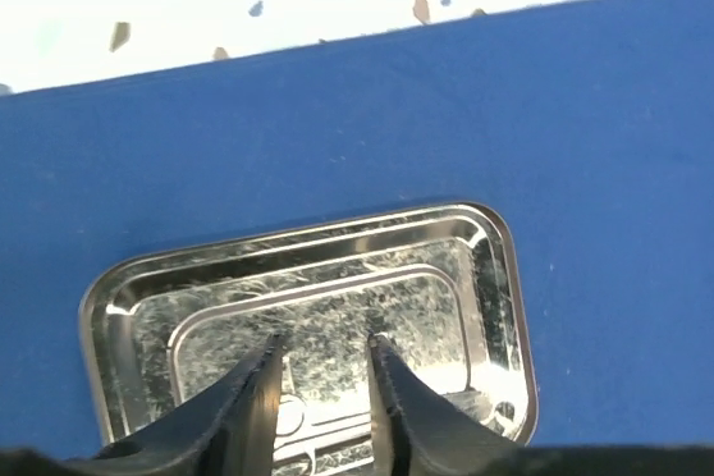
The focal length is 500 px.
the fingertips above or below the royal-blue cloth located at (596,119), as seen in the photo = Below.
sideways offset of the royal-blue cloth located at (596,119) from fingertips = Right: 17.5 cm.
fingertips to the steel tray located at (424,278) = 16.2 cm.
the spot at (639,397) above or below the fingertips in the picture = Below.
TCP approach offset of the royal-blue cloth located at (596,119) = 21.3 cm.
